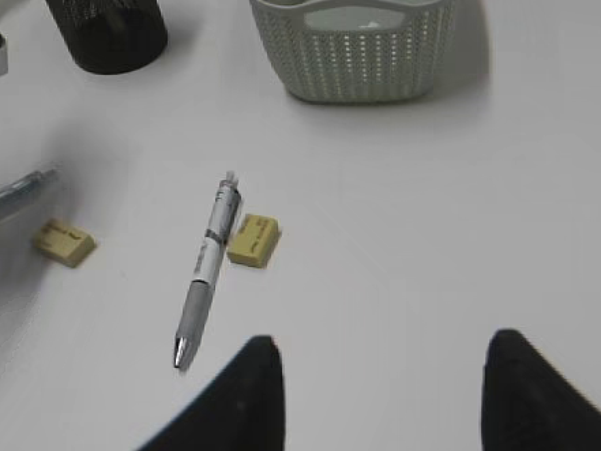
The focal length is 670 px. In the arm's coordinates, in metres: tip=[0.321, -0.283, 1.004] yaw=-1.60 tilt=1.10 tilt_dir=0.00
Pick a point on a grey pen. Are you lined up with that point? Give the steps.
Grey pen: pixel (228, 200)
Where the gripper would land if lowered straight down: below the image
Error right in the image ≈ -0.107 m
Error up in the image ≈ 0.237 m
Image right, in the arm's axes = (cos(yaw), sin(yaw)) = (cos(-1.60), sin(-1.60)) = (-0.029, -1.000)
Image up, in the arm's axes = (-sin(yaw), cos(yaw)) = (1.000, -0.029)
Move = error right × image right + error up × image up = -0.107 × (-0.029, -1.000) + 0.237 × (1.000, -0.029) = (0.240, 0.100) m
New position = tip + move = (0.321, -0.283) + (0.240, 0.100) = (0.561, -0.183) m
Length of the move = √(0.240² + 0.100²) = 0.260 m
Lined up (within 0.02 m)? 0.260 ≥ 0.02, so no
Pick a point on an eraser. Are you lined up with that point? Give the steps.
Eraser: pixel (64, 243)
Where the gripper would land if lowered straight down: below the image
Error right in the image ≈ -0.201 m
Error up in the image ≈ 0.203 m
Image right, in the arm's axes = (cos(yaw), sin(yaw)) = (cos(-1.60), sin(-1.60)) = (-0.029, -1.000)
Image up, in the arm's axes = (-sin(yaw), cos(yaw)) = (1.000, -0.029)
Move = error right × image right + error up × image up = -0.201 × (-0.029, -1.000) + 0.203 × (1.000, -0.029) = (0.209, 0.195) m
New position = tip + move = (0.321, -0.283) + (0.209, 0.195) = (0.530, -0.088) m
Length of the move = √(0.209² + 0.195²) = 0.286 m
Lined up (within 0.02 m)? 0.286 ≥ 0.02, so no
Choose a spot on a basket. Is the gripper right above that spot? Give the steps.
Basket: pixel (327, 51)
Where the gripper would land if lowered straight down: below the image
Error right in the image ≈ -0.042 m
Error up in the image ≈ 0.325 m
Image right, in the arm's axes = (cos(yaw), sin(yaw)) = (cos(-1.60), sin(-1.60)) = (-0.029, -1.000)
Image up, in the arm's axes = (-sin(yaw), cos(yaw)) = (1.000, -0.029)
Move = error right × image right + error up × image up = -0.042 × (-0.029, -1.000) + 0.325 × (1.000, -0.029) = (0.326, 0.033) m
New position = tip + move = (0.321, -0.283) + (0.326, 0.033) = (0.647, -0.250) m
Length of the move = √(0.326² + 0.033²) = 0.328 m
Lined up (within 0.02 m)? 0.328 ≥ 0.02, so no
